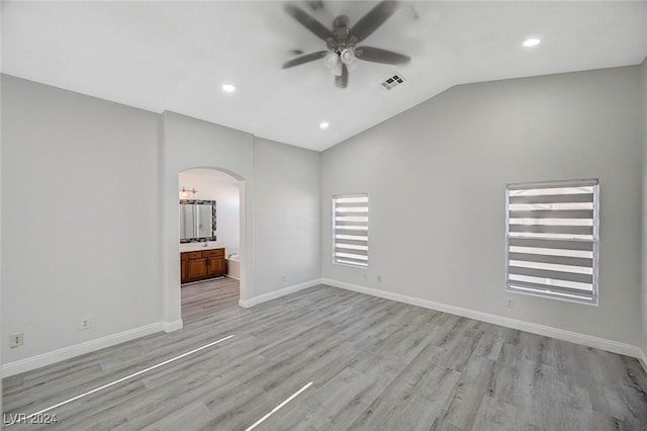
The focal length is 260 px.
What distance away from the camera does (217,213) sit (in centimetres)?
731

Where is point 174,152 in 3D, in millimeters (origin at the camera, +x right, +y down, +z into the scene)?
(-2084, -883, 3672)

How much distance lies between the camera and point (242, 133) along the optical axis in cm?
449

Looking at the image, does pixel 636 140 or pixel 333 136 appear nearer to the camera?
pixel 636 140

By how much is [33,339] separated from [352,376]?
11.0 ft

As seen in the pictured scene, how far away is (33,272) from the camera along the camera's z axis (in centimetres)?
277

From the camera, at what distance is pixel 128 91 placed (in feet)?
10.3

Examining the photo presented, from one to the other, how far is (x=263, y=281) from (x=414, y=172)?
3379mm

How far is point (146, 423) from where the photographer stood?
205cm

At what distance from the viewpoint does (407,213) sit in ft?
15.5

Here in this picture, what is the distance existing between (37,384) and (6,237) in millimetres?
1470

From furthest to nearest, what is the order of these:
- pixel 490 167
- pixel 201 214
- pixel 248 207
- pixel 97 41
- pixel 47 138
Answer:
pixel 201 214
pixel 248 207
pixel 490 167
pixel 47 138
pixel 97 41

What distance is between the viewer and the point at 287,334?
3.55 metres

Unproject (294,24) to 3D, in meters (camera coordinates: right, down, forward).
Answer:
(-0.27, -1.81, 2.50)

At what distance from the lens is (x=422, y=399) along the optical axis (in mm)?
2330

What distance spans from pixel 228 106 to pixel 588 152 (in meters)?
4.70

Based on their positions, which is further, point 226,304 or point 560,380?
point 226,304

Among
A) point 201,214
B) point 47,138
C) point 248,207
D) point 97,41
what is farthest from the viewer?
point 201,214

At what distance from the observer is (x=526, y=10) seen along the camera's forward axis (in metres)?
2.44

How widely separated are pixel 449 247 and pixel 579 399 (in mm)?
2222

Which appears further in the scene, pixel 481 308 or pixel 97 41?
pixel 481 308

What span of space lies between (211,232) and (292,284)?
10.4 ft

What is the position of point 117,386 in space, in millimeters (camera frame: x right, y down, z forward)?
(-1938, 1614, 2475)
